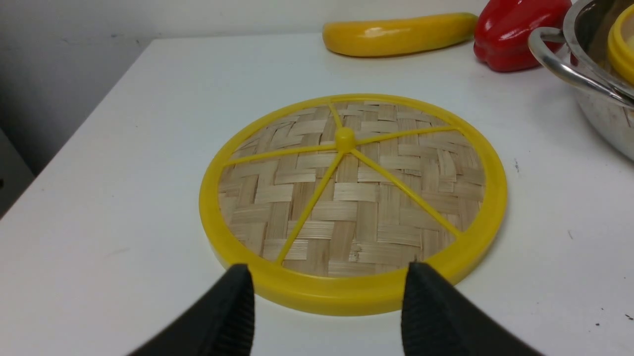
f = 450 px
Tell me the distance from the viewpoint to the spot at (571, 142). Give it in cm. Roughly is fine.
36 cm
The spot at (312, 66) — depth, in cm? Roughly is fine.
47 cm
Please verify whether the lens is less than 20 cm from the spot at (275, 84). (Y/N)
N
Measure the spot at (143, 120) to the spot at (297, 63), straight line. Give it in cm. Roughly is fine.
17 cm
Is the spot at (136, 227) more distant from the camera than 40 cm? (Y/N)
N
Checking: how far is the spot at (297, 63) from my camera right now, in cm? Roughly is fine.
48 cm
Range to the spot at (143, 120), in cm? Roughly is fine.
41 cm
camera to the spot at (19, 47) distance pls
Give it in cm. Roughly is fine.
55 cm
